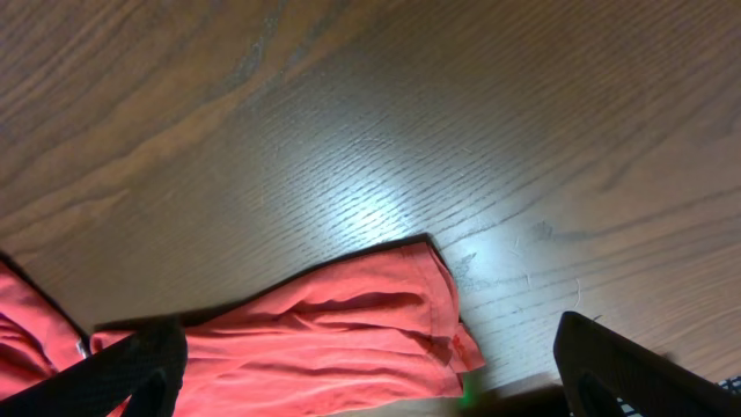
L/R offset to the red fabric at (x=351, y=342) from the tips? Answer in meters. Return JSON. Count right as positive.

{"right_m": -0.015}

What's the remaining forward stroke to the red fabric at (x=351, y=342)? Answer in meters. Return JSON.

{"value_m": 0.177}

